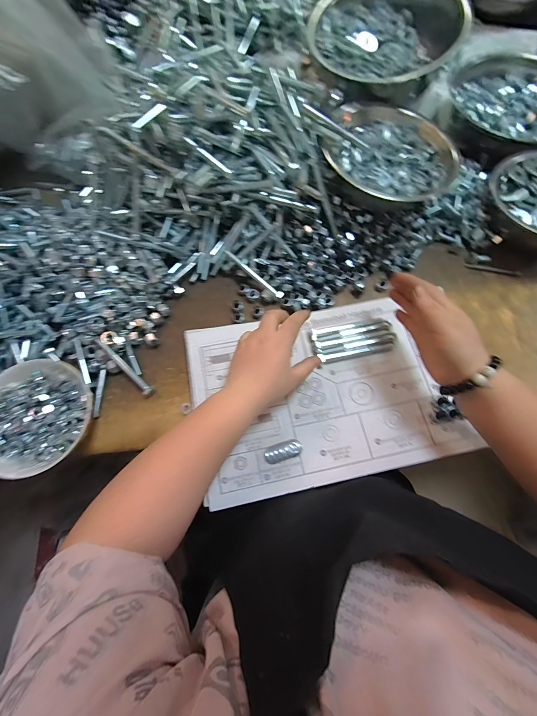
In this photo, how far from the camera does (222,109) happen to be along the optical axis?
368mm

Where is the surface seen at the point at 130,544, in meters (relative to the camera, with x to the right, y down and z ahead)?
(-0.113, 0.153, 0.236)

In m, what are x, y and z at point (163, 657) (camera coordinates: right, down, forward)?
(-0.058, 0.166, 0.159)

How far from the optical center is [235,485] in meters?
0.34

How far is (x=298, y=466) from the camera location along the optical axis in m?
0.35

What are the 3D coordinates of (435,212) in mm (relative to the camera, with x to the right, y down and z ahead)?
(259, -225, 447)

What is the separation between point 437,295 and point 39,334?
1.678 feet

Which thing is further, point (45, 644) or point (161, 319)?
point (161, 319)

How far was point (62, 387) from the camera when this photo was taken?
0.37m

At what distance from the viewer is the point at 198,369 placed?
0.39 m

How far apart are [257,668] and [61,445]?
310mm

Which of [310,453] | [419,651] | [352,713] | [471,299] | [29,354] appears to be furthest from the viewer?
[471,299]

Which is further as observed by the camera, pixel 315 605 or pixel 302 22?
pixel 302 22

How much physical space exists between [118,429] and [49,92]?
20.17 inches

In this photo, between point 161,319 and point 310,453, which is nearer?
point 310,453

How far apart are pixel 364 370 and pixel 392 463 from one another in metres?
0.12

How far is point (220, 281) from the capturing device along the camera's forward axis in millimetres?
451

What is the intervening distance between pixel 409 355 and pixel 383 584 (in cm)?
27.7

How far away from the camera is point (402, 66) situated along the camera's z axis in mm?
454

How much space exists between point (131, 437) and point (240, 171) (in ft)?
1.29

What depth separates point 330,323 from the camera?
0.41 meters

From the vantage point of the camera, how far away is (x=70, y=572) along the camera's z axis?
0.633ft

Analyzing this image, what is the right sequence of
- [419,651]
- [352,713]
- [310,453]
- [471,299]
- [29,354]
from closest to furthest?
[352,713] → [419,651] → [310,453] → [29,354] → [471,299]
